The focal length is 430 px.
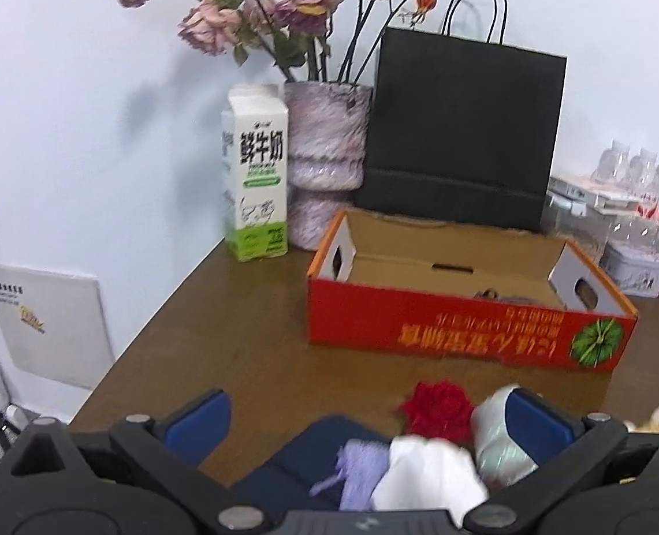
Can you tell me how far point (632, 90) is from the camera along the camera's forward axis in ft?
1.822

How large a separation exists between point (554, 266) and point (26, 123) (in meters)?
1.035

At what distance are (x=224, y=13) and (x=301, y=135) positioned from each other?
19.6cm

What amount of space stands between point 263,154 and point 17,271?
0.771m

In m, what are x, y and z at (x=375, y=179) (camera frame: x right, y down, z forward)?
(0.061, -0.120, 0.579)

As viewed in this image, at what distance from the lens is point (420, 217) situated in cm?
58.6

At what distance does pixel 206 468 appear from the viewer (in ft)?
0.875

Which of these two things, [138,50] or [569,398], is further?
[138,50]

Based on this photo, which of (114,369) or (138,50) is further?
(138,50)

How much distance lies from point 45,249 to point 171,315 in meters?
0.625

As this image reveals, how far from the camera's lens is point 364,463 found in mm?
233

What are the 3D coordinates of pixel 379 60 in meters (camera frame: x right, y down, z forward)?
(0.061, -0.275, 0.525)

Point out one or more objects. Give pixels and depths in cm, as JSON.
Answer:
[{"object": "open red cardboard box", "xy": [463, 330], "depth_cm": 37.8}, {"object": "brown table", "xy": [233, 324], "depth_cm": 43.9}, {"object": "black paper bag", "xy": [461, 133], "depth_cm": 53.9}, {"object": "milk carton", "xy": [257, 173], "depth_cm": 54.4}]

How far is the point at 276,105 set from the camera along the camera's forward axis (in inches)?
20.96

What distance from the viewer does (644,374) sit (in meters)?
0.369

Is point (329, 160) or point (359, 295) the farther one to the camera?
point (329, 160)

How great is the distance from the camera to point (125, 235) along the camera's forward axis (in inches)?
31.16

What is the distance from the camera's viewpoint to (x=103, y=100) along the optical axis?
2.257 ft
